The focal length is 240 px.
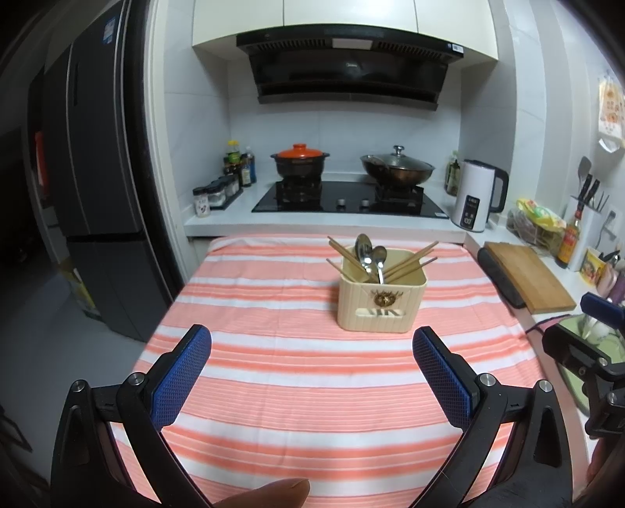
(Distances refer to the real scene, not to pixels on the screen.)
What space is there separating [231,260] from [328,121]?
2.891 ft

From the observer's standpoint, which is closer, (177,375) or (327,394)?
(177,375)

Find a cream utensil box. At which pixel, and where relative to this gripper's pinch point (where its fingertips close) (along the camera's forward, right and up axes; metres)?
(381, 303), offset (0.287, 0.129, -0.047)

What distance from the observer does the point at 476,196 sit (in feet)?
2.162

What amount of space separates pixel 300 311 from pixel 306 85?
1006 mm

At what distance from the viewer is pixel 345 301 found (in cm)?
43.7

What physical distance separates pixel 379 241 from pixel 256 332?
484 mm

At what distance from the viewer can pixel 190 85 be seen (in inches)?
27.08

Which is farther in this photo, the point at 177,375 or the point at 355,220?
the point at 355,220

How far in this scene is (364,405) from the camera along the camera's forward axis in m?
0.331

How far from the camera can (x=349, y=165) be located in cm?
121.8

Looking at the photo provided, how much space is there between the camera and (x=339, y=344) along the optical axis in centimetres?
44.4

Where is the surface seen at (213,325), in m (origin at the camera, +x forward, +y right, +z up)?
(0.479, -0.210, -0.146)

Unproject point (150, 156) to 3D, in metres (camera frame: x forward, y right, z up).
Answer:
(0.612, -0.526, 0.336)

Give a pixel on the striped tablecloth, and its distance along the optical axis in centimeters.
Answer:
(297, 387), 36.4 centimeters

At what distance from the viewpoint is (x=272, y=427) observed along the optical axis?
0.987 feet

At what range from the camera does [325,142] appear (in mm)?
1163

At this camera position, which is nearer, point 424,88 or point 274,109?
point 424,88

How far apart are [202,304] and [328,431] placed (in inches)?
15.95
